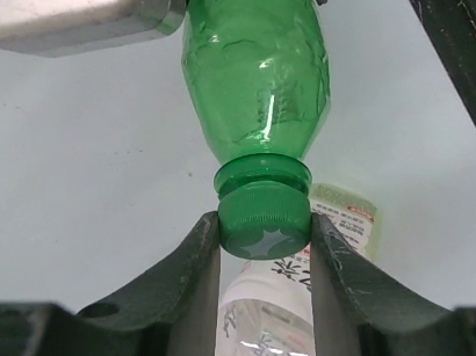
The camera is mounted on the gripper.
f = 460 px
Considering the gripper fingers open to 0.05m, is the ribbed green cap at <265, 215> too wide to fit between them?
no
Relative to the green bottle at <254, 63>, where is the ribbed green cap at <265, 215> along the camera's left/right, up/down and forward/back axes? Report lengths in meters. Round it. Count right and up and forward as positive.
[+0.00, -0.05, -0.03]
